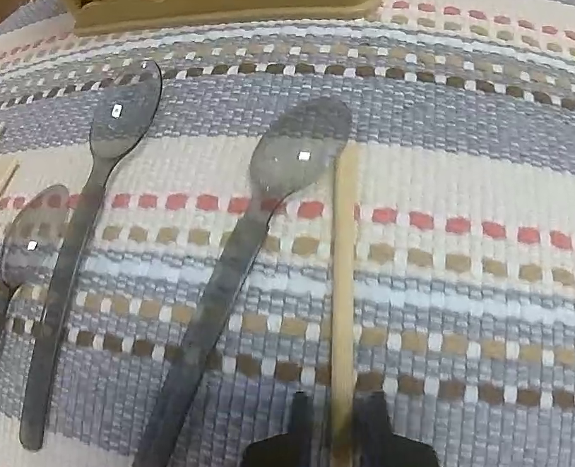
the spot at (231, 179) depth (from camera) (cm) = 16.4
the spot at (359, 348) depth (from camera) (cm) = 13.1
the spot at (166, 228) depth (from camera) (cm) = 16.1
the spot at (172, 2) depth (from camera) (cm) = 20.3
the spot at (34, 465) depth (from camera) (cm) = 13.1
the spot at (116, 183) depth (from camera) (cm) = 17.5
